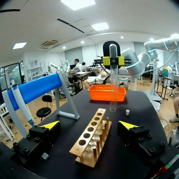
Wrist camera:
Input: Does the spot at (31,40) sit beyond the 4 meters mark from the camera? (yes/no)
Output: no
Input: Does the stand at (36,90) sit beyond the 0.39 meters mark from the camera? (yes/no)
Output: no
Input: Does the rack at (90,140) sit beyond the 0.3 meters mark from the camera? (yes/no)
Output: no
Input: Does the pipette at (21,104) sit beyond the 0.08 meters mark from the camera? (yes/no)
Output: yes
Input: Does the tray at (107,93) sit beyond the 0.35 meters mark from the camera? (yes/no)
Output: yes
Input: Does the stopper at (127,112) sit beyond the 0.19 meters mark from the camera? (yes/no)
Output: yes
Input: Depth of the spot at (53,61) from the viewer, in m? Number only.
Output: 5.09
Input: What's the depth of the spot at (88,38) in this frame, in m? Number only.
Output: 3.68
